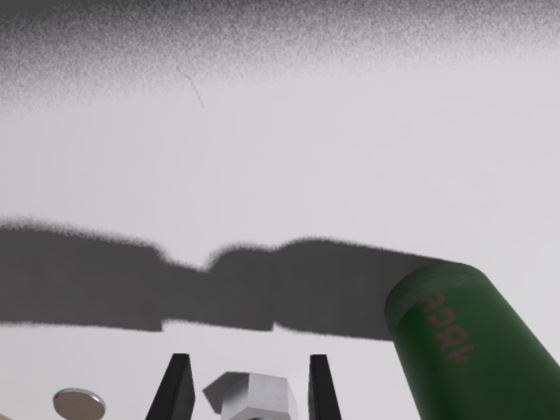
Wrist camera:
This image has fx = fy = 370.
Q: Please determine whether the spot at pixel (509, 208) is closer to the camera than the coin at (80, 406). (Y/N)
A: Y.
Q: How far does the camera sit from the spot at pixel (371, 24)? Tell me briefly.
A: The depth at the spot at pixel (371, 24) is 10.6 centimeters.
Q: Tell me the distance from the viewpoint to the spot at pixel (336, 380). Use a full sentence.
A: In this image, the depth of the spot at pixel (336, 380) is roughly 17.8 centimeters.
